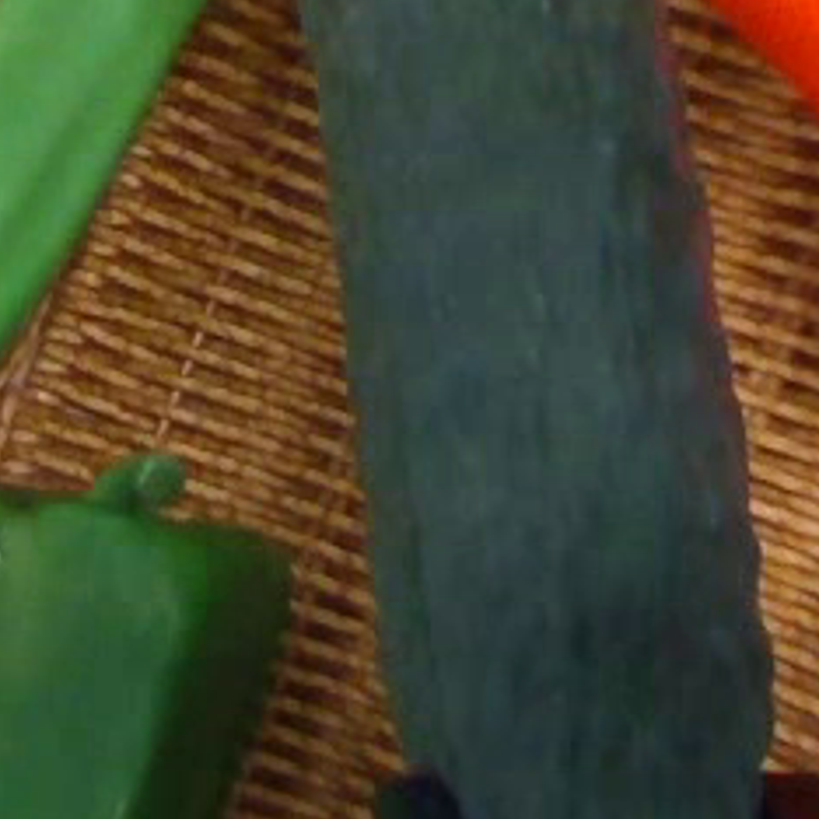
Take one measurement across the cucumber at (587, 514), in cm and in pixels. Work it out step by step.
True span ≈ 3.3 cm
Edges: (373, 544), (748, 493)
Apparent span = sqrt((748 - 373)^2 + (544 - 493)^2) = 378 px
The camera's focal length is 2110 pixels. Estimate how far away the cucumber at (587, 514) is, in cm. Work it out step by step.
Distance = focal length * true span / apparent span = 2110 * 3.3 / 378 = 18.4 cm
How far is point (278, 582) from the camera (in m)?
0.324
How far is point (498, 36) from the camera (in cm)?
18.7
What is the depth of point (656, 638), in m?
0.179
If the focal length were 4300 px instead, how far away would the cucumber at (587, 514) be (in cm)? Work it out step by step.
Distance = focal length * true span / apparent span = 4300 * 3.3 / 378 = 37.5 cm
